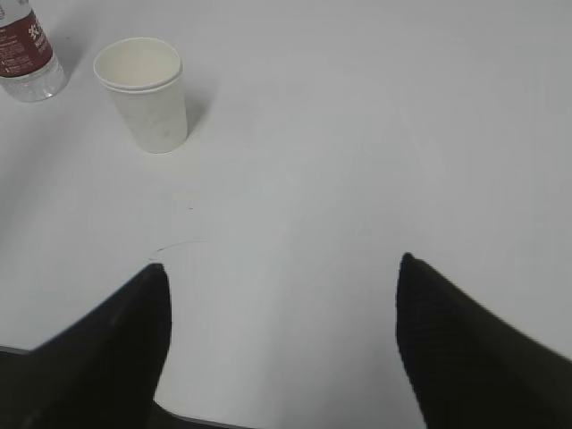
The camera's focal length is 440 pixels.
Along the approach axis only, how far from the fingertips to the cup? 10.6 inches.
how much sideways and how much vertical for the gripper to target the cup 4.3 inches to the left; 0.0 inches up.
